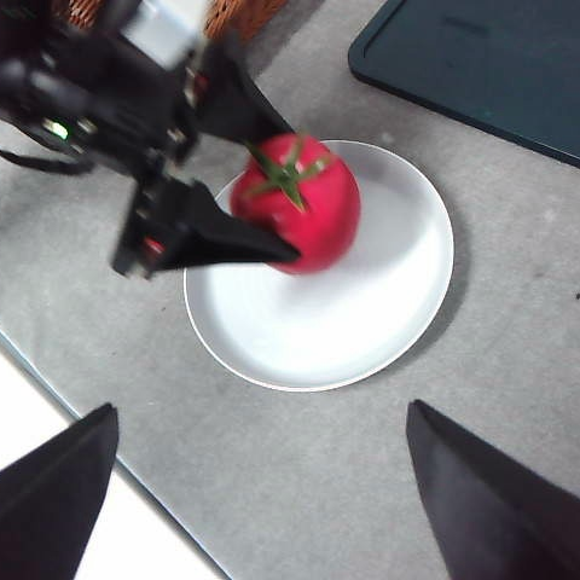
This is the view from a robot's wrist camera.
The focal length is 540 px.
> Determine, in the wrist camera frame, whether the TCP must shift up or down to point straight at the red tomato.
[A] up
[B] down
A
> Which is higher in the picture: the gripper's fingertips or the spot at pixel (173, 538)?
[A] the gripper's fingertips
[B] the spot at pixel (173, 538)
A
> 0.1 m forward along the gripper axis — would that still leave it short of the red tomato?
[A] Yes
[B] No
A
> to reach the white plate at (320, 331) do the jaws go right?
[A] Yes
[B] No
A
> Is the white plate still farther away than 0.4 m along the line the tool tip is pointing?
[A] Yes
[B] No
B
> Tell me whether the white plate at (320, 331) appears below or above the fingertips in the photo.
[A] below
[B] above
B
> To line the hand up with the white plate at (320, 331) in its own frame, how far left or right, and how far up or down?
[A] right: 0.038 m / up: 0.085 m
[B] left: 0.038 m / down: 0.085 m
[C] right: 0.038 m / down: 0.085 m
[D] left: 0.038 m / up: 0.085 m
C
